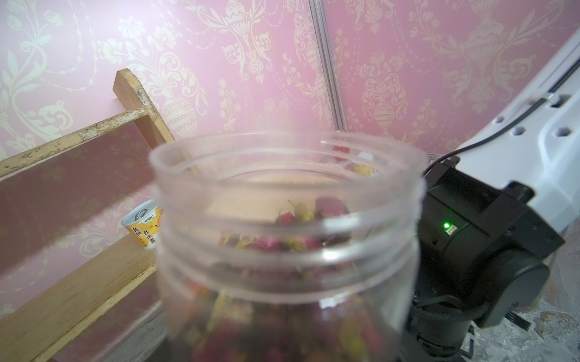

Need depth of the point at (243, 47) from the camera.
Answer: 24.7 inches
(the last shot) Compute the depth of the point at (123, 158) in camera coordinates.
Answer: 19.0 inches
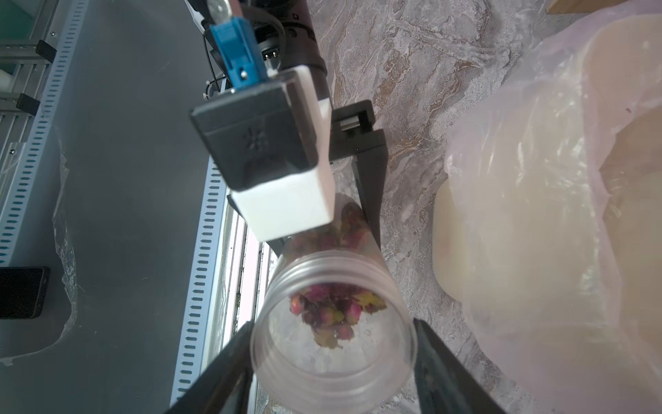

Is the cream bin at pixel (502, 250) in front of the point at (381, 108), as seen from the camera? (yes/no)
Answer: yes
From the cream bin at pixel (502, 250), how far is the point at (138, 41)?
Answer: 28.1 inches
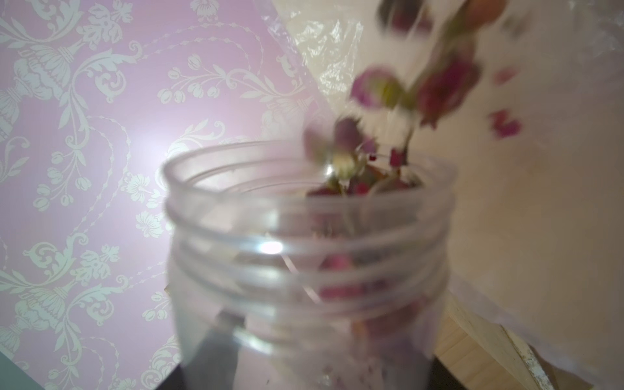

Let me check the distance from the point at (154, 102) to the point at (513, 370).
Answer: 26.2 inches
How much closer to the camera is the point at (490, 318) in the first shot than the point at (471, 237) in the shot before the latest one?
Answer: 1.9 inches
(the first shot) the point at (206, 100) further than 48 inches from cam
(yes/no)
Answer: no
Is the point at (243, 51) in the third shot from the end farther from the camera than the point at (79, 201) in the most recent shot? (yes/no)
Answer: yes
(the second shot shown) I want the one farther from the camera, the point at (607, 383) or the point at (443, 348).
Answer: the point at (607, 383)
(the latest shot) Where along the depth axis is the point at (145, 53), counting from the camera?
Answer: 14.7 inches
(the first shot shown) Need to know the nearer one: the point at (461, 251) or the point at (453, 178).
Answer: the point at (461, 251)
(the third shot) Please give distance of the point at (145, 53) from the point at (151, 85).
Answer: 1.9 inches
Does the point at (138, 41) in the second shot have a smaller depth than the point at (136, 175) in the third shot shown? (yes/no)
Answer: no
